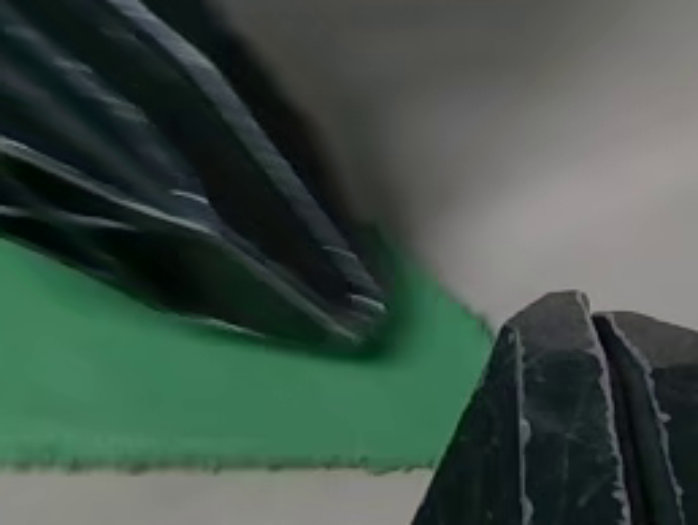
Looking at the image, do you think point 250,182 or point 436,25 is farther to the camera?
point 436,25

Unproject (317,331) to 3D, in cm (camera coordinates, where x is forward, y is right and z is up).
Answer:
(9.9, -0.2, -0.6)

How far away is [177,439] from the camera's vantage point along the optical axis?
105mm

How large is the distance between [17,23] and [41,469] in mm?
41

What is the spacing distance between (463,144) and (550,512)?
6.1cm

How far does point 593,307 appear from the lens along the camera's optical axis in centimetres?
10.5

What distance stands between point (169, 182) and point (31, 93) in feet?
0.044

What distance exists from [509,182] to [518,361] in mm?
39

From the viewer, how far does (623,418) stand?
7.3 cm

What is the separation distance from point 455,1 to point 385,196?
0.031 metres

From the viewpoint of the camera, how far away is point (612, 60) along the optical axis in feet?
0.401

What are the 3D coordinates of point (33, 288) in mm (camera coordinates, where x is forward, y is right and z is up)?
(114, -31, -2)

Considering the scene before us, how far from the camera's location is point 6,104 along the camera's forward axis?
0.305 feet

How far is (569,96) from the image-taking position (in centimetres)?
12.0

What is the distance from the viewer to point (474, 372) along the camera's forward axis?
103 mm

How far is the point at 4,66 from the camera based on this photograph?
0.307 feet

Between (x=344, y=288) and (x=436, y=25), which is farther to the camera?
(x=436, y=25)

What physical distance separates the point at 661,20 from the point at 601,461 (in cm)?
7.4

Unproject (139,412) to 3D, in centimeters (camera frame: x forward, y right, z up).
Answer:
(10.7, -2.0, -1.4)

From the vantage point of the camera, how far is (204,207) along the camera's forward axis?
93 millimetres
